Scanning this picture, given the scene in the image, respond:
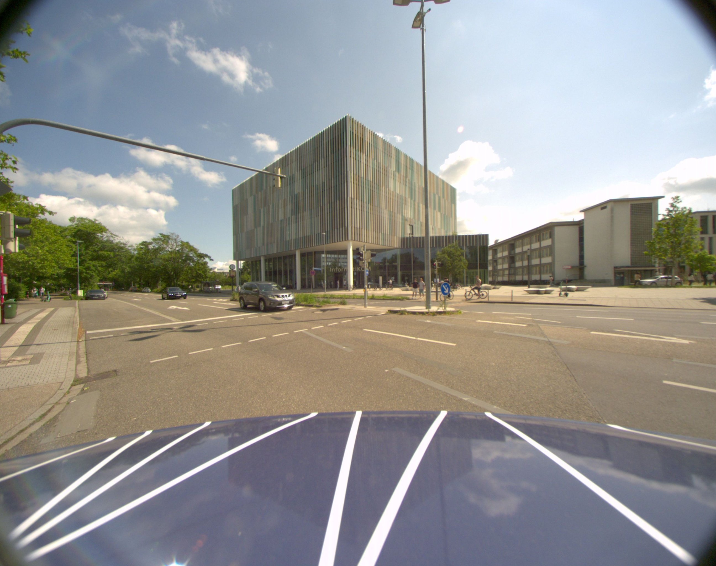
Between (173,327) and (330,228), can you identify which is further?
(330,228)

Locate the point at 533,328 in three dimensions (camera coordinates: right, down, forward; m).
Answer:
(5.47, 1.34, 7.92)

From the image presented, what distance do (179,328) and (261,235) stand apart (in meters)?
53.4

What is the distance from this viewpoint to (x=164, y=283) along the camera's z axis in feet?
238

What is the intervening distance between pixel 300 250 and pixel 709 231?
74.8 metres

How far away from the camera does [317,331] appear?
8.63m

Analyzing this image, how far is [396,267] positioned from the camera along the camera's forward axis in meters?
50.9

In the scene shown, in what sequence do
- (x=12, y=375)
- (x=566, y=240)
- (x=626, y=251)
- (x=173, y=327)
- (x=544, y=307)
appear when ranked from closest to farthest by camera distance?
(x=12, y=375)
(x=173, y=327)
(x=544, y=307)
(x=626, y=251)
(x=566, y=240)

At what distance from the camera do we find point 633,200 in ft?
121

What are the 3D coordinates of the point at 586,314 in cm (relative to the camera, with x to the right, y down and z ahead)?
(1047, 131, 1157)

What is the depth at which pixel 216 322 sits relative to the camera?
11.3 meters

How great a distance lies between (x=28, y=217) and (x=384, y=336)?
105 ft

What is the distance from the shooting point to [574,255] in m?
44.7

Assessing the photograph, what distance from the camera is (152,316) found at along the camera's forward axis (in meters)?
14.0

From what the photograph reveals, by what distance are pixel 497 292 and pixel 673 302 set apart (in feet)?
41.8

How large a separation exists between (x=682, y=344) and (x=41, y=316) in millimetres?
25057

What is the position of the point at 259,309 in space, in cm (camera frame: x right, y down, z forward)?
(-628, 151, 1575)

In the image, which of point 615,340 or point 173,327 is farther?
point 173,327

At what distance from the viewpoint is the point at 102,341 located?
8.10 m

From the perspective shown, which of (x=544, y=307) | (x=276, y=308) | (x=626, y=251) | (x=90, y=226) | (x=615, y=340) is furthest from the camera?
(x=90, y=226)

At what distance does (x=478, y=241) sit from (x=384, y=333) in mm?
47458

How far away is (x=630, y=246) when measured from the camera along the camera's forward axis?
37.7 m

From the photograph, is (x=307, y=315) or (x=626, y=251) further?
(x=626, y=251)
